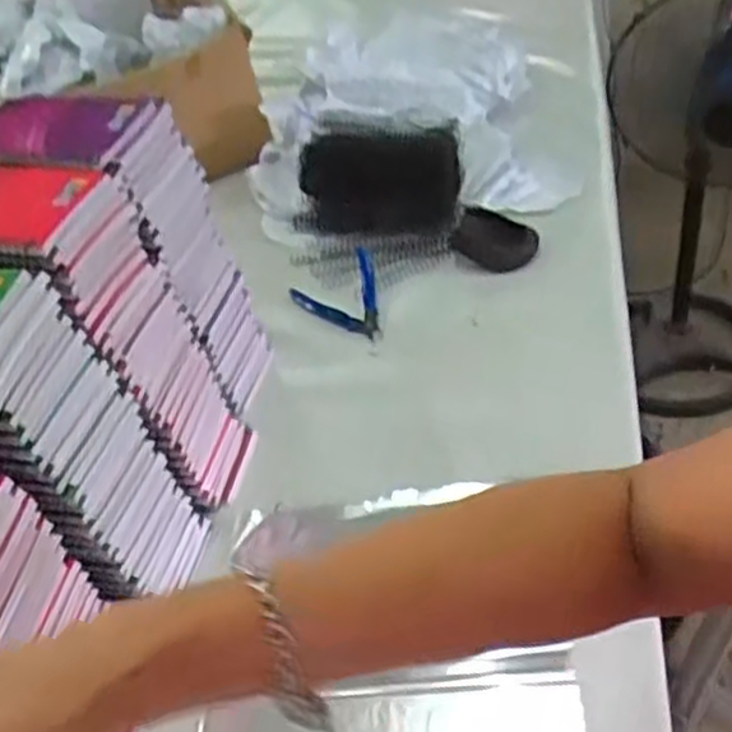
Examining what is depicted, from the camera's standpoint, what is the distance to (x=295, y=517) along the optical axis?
703 millimetres

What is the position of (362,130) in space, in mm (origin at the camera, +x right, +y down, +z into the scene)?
(3, -263, 1065)

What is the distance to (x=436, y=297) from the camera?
2.854 feet

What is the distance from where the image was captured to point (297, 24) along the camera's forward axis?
1.587m

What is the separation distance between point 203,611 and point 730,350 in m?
1.792

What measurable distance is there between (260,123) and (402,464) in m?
0.488

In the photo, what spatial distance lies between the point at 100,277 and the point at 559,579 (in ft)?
1.312

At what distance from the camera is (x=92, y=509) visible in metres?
0.604

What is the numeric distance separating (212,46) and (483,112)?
0.299 meters

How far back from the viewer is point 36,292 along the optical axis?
22.32 inches

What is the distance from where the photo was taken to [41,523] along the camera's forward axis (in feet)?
1.842

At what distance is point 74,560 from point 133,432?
10.0 cm

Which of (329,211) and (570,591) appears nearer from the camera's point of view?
(570,591)

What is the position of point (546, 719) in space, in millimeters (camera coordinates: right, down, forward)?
(116, 229, 541)

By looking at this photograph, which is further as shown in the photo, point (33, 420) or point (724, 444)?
point (33, 420)

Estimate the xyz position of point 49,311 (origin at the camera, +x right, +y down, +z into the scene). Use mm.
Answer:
(-185, -29, 577)

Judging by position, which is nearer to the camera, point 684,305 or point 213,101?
point 213,101

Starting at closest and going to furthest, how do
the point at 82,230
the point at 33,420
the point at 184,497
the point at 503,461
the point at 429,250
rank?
the point at 33,420 → the point at 82,230 → the point at 184,497 → the point at 503,461 → the point at 429,250

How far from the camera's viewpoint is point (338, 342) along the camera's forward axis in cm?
87.3

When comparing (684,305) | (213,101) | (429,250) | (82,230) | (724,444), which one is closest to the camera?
(724,444)

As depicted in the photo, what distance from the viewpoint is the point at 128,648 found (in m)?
0.269

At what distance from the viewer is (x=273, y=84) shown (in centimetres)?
125.4

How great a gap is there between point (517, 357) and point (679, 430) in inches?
33.03
